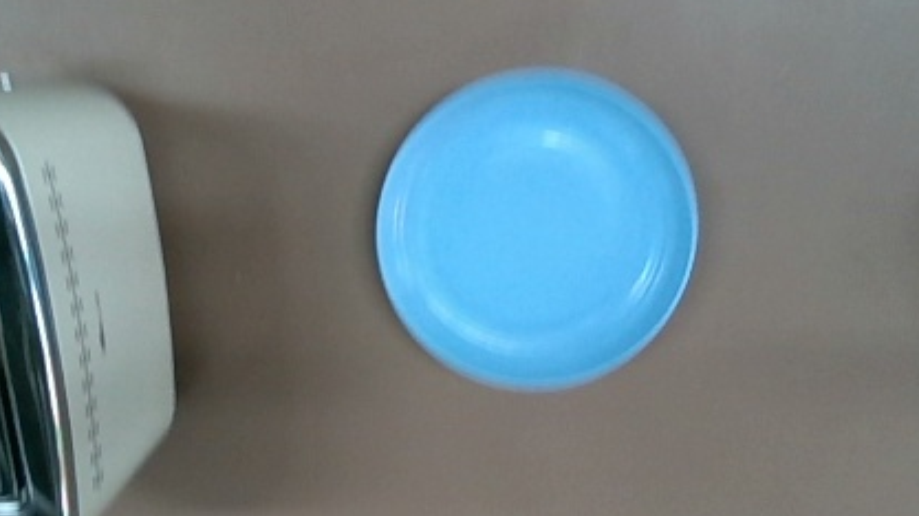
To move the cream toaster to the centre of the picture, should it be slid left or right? right
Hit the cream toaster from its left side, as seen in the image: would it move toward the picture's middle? yes
